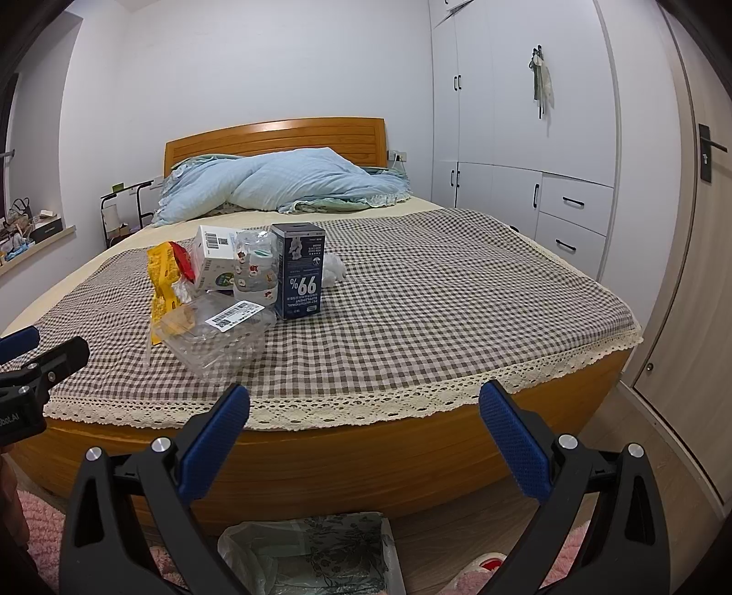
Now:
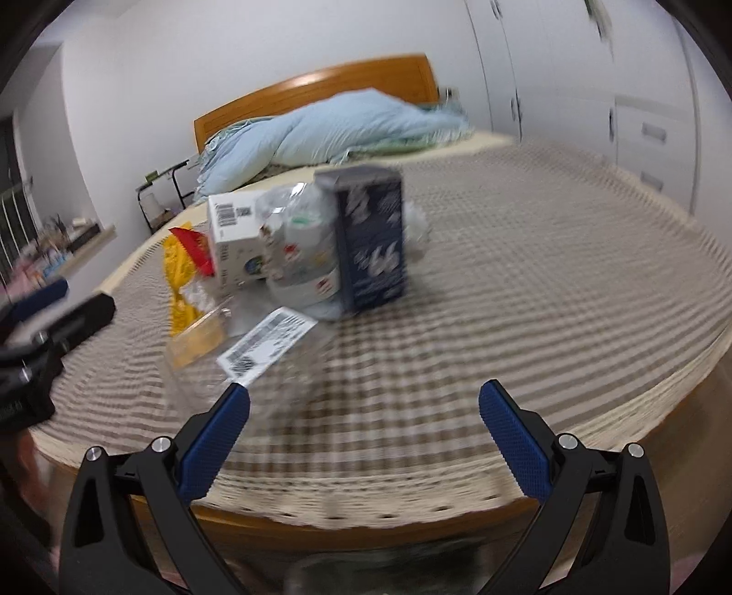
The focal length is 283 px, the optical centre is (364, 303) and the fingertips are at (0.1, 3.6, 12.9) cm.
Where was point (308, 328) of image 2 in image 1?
[261, 308]
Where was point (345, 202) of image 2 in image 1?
[288, 245]
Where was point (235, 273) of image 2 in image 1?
[209, 281]
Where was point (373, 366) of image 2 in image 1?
[293, 345]
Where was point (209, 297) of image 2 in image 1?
[188, 295]
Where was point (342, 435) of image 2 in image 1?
[271, 377]
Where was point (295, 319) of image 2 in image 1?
[253, 305]
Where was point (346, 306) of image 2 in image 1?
[280, 313]
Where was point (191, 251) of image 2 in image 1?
[180, 261]
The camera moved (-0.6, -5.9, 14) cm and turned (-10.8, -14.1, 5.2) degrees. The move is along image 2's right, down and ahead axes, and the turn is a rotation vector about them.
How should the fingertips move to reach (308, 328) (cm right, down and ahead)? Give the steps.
Match in image 1: (261, 308)
Lens distortion: small
Corrected for the turn = (261, 308) rotated by (10.8, 14.1, -5.2) degrees = (333, 261)
Disparity in y = 261 − 328 = -67 px
Pixels from centre = 261 − 303 = -42 px
Depth = (focal length × move down − pixels from centre × move ahead) ÷ disparity = (283 × (-5.9) − (-42) × 14) ÷ (-67) = (-1669.7 − (-588)) ÷ (-67) = -1081.7 ÷ (-67) = 16.1 cm
Right of the camera = (x − centre x) × depth ÷ focal length = (308 − 364) × 16.1 ÷ 283 = -3.2 cm
Down from the camera = (y − centre y) × depth ÷ focal length = (328 − 303) × 16.1 ÷ 283 = 1.4 cm
From the fingertips = (right, down, depth) − fingertips = (-3.2, 1.4, 16.1) − (0.1, 3.6, 12.9) = (-3.3, -2.2, 3.2) cm
If I closed now, would that point be between the fingertips? no
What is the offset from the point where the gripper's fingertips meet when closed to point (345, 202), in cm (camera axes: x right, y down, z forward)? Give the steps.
Match in image 1: (288, 245)
Lens distortion: small
Corrected for the turn = (288, 245) rotated by (10.8, 14.1, -5.2) degrees = (350, 194)
Disparity in y = 194 − 202 = -8 px, too small to triangulate
Estimated depth ≈ 21.1 cm
Right of the camera ≈ -1.5 cm
Down from the camera ≈ -7.9 cm
From the fingertips = (right, down, depth) − fingertips = (-1.5, -7.9, 21.1) − (0.1, 3.6, 12.9) = (-1.6, -11.5, 8.2) cm
If I closed now, would that point be between the fingertips? no
